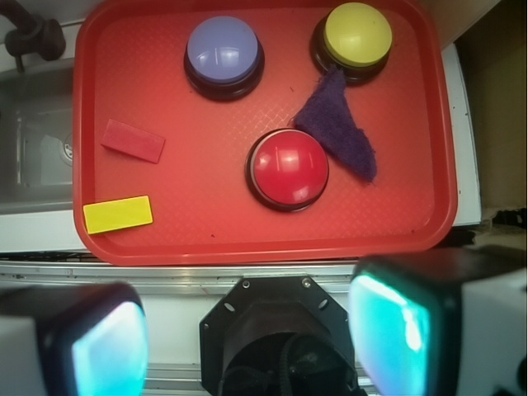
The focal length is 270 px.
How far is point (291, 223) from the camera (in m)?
0.291
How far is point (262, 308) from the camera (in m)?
0.249
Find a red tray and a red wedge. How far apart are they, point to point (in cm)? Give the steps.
Red tray: pixel (428, 165), depth ≈ 29.6 cm
Red wedge: pixel (132, 140), depth ≈ 28.4 cm
Difference across the image ≈ 32.6 cm
Depth difference = 29.6 − 28.4 = 1.2 cm
Total distance = √(difference across the image² + depth difference²) = √(32.6² + 1.2²) = 32.6 cm
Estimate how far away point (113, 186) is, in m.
0.291
